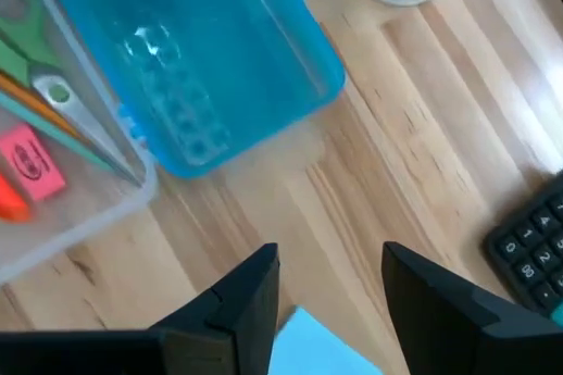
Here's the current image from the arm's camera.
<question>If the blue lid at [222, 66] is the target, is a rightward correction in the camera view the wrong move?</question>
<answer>yes</answer>
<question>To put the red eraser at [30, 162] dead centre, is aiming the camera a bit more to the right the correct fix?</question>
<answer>no</answer>
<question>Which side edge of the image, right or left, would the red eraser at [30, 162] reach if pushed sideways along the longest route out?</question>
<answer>right</answer>
